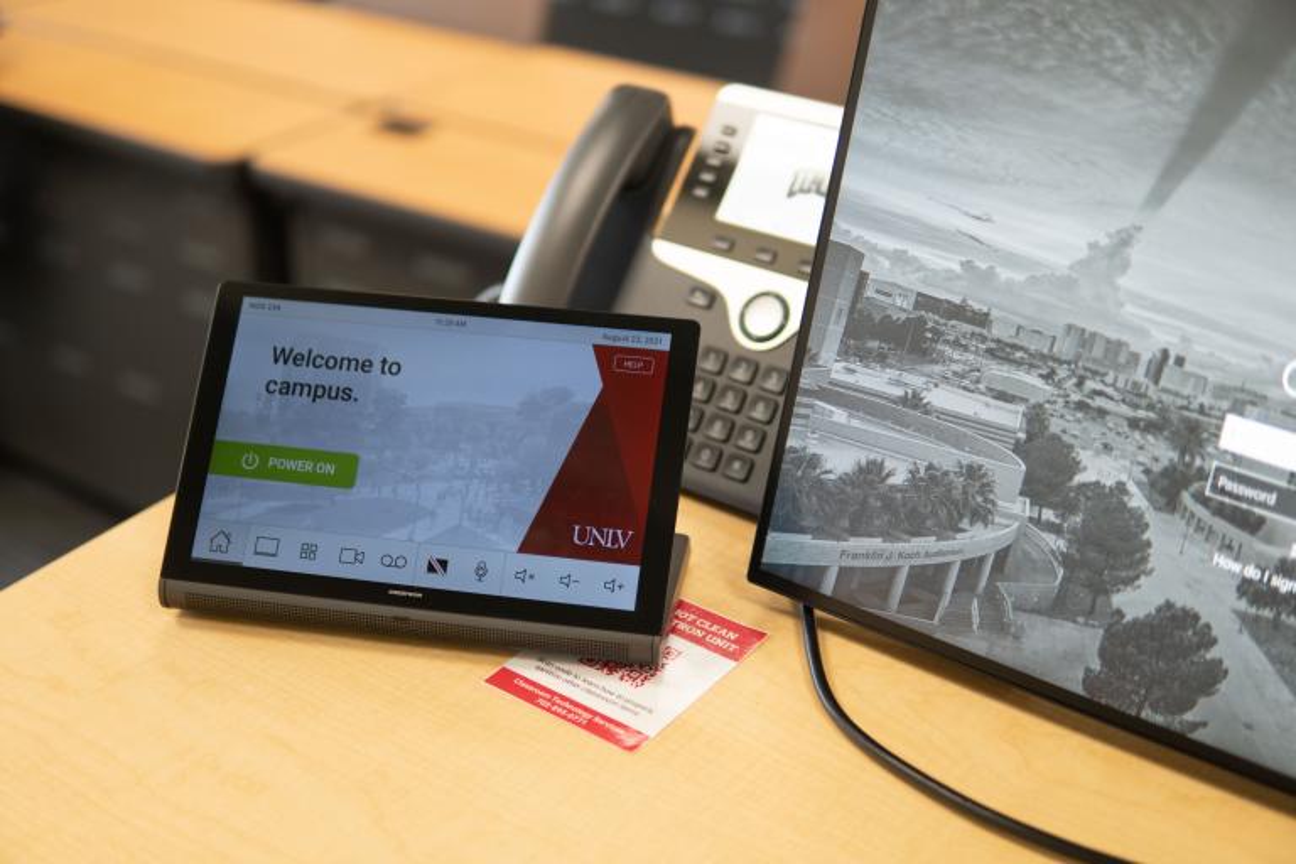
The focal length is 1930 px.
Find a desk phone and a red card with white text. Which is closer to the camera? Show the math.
Desk phone: at (694, 253), depth ≈ 105.6 cm
Red card with white text: at (631, 685), depth ≈ 89.5 cm
Comparison: 89.5 < 105.6
Answer: red card with white text
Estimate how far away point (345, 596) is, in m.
0.898
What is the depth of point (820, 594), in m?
0.927
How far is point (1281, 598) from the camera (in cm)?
83.2
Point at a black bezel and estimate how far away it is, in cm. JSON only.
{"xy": [439, 601], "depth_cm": 89.5}
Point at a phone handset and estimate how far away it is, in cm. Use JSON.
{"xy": [599, 205], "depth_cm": 107.4}
